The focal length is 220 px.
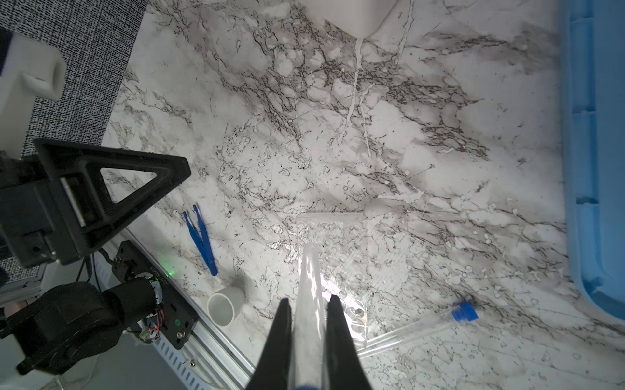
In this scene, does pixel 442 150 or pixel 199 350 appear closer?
pixel 442 150

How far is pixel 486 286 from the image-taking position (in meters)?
0.224

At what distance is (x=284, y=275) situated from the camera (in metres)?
0.301

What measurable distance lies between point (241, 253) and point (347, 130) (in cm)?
22.2

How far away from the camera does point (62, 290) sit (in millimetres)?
273

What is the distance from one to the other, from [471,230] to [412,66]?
0.176 m

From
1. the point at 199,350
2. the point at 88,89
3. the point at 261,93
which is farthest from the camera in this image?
the point at 88,89

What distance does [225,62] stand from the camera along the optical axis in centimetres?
32.2

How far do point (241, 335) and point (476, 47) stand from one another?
0.447 meters

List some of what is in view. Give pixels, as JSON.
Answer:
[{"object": "clear tube", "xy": [309, 266]}]

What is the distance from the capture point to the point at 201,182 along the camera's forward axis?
34.4 centimetres

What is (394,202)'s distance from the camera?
0.824 ft

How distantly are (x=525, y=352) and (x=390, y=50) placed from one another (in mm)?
323

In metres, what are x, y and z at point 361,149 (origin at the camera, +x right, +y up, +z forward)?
(0.069, 0.043, 0.261)

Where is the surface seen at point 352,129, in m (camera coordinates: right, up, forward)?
(0.059, 0.066, 0.264)

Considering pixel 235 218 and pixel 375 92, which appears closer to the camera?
pixel 375 92

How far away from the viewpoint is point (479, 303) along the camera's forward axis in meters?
0.227

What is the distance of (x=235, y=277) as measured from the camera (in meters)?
0.328
